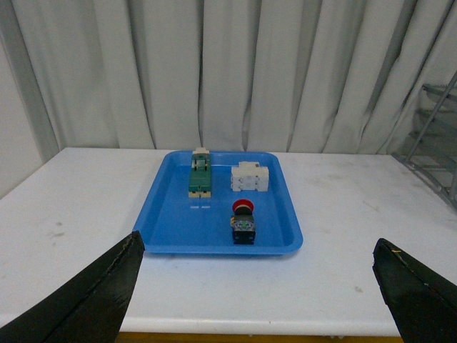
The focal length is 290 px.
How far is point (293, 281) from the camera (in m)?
0.404
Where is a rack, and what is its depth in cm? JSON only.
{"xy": [430, 158], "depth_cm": 67.5}
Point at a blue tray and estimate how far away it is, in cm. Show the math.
Location: (176, 223)
Edge pixels: (145, 201), (292, 204)
Span in the image = √((292 - 145)² + (204 - 201)²) = 147 px
Actual span ≈ 26.1 cm
Distance = focal length · actual span / span in the image = 290 · 26.1 / 147 = 51.5 cm
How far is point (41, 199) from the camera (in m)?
0.562
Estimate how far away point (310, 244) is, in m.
0.470
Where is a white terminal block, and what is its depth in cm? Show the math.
Location: (250, 176)
Edge pixels: (231, 176), (268, 176)
Span in the image = 268 - 231 = 37 px
Actual span ≈ 7.6 cm
Distance = focal length · actual span / span in the image = 290 · 7.6 / 37 = 59.6 cm
